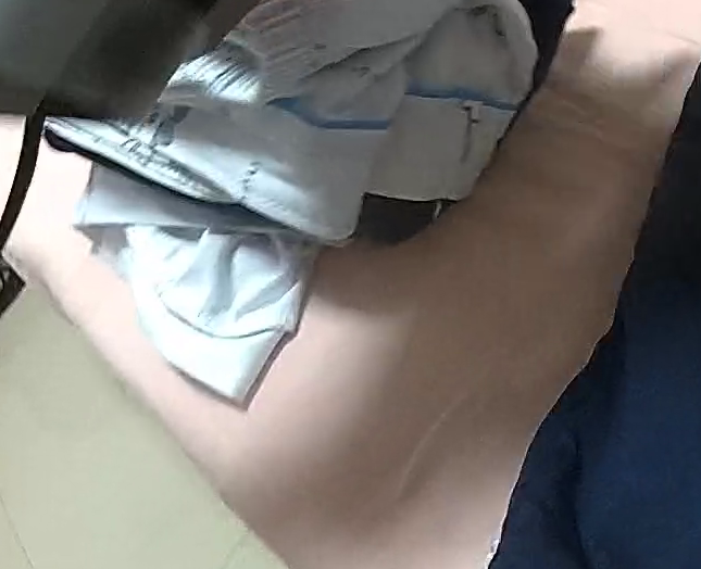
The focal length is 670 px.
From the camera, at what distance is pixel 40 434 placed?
1.250 m

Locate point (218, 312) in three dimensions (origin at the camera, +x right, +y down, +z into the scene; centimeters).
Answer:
(-5.7, 1.0, 29.2)

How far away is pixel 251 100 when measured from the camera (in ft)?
0.779

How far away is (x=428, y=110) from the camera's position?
262 mm

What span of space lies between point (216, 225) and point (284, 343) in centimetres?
6.1

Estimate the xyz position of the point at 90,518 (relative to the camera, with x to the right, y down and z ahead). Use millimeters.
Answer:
(-457, 365, 1052)

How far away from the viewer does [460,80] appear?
261 millimetres

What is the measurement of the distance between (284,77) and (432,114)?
66 millimetres

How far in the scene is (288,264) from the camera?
28.8cm

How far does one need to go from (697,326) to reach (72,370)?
4.197 ft

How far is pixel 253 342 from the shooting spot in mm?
285

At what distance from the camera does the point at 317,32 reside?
0.213m

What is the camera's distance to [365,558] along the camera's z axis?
0.717 feet

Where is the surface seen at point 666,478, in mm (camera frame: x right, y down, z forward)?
(94, 55, 180)

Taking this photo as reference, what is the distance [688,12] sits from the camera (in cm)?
34.4
